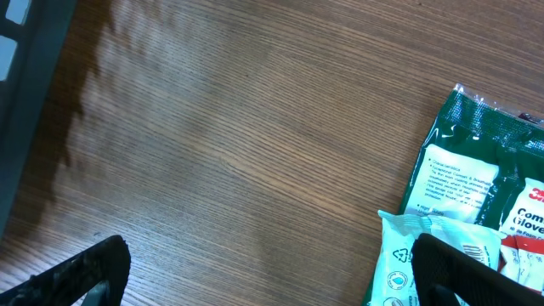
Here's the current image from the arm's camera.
| jaw tips to the package at pixel (474,239) forward along the gripper's pointing direction | 2.7 inches |
| left or right from the fingertips to the package at pixel (474,239) | Right |
